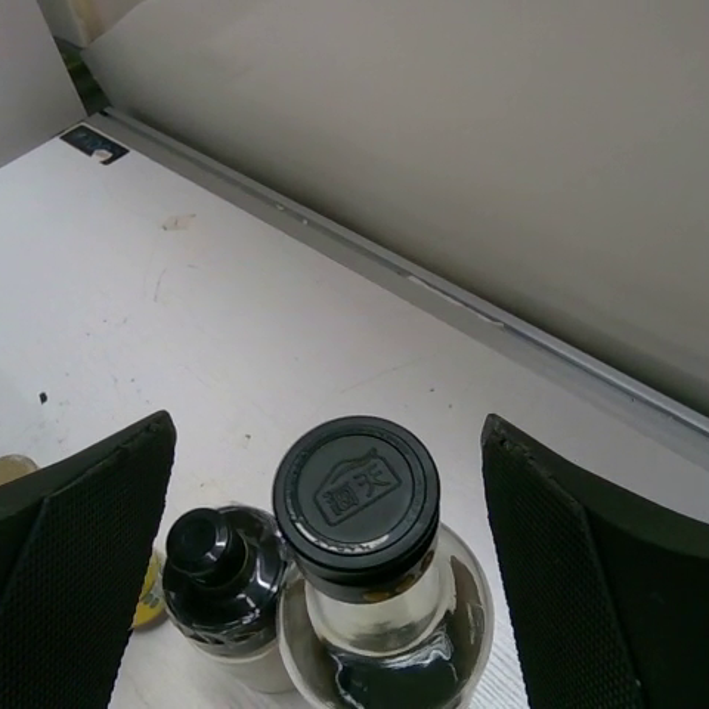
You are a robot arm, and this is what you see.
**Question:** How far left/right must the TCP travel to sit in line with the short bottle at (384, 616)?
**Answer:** right by 1.4 cm

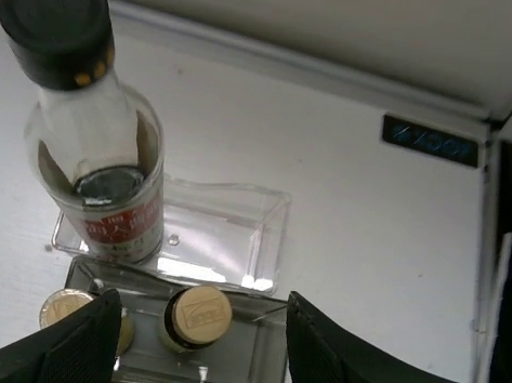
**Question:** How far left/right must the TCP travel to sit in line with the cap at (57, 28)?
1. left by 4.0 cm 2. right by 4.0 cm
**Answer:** 1. left by 4.0 cm

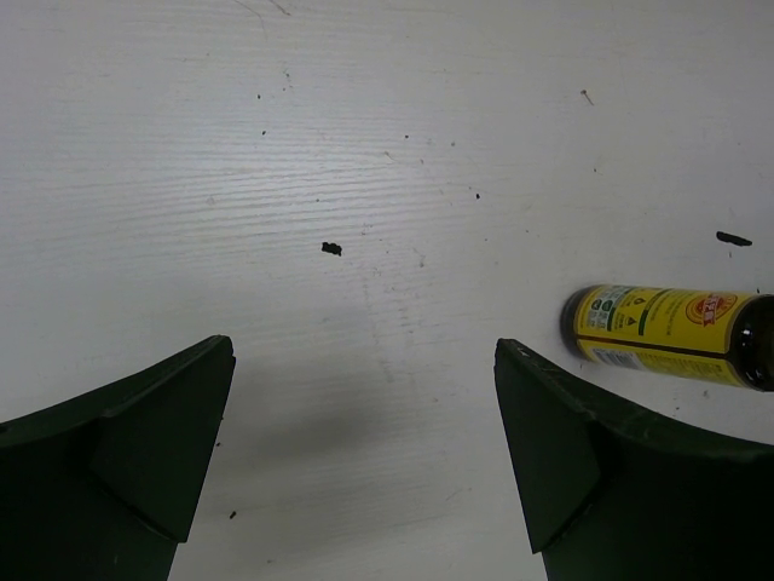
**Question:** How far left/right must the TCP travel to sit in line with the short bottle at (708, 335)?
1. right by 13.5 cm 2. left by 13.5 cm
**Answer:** 1. right by 13.5 cm

